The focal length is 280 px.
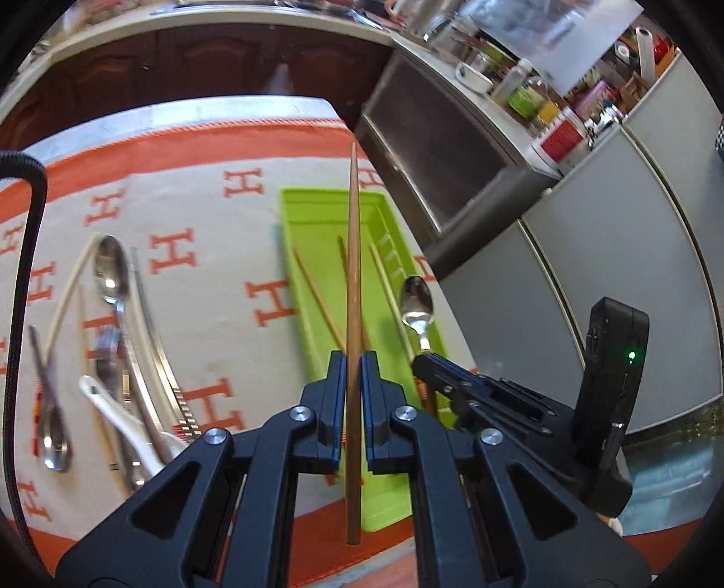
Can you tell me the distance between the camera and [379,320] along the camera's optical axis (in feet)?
0.892

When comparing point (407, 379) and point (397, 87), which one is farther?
point (397, 87)

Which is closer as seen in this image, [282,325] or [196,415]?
[196,415]

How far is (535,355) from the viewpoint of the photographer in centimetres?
53.1

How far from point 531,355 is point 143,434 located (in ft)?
2.301

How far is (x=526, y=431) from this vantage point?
0.356 feet

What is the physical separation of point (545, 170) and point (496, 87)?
1.188 feet

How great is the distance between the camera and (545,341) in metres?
0.506

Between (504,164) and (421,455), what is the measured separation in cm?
63.2

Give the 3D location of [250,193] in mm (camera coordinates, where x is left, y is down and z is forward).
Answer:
(117, -102, 286)

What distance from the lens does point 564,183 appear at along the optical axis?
0.414 m

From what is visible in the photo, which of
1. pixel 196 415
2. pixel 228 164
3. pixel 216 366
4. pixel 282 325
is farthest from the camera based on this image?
pixel 228 164

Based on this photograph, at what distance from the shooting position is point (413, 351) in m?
0.264

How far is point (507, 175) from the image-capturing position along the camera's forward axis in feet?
1.688

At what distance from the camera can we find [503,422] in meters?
0.115

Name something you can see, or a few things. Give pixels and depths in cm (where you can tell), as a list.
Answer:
- white ladle-spoon (113, 416)
- orange-and-cream cloth (203, 281): 22.5 cm
- brown wooden chopstick (354, 290): 13.2 cm
- lime green tray (312, 213): 28.2 cm
- dark-handled spoon (48, 406)
- big spoon (111, 275)

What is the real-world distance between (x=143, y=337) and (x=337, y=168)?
1.015 feet

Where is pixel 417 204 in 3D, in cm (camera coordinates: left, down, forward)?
(-18.4, -23.3, 77.8)
